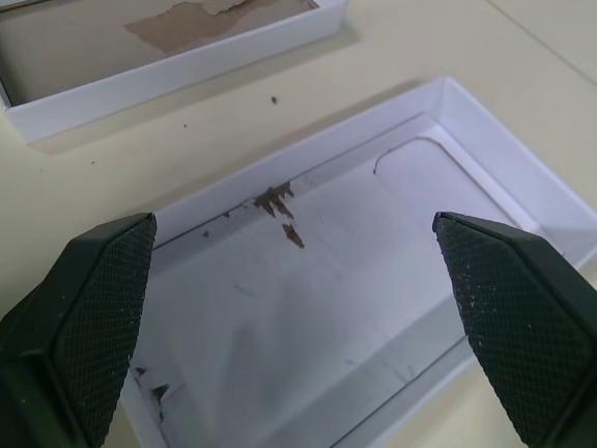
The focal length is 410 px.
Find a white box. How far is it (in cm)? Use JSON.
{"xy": [282, 344], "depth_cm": 15.6}
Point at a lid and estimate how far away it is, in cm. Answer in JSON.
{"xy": [65, 343], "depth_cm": 5.8}
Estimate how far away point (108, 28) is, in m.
0.230
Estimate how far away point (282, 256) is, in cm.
17.4
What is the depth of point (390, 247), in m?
0.182
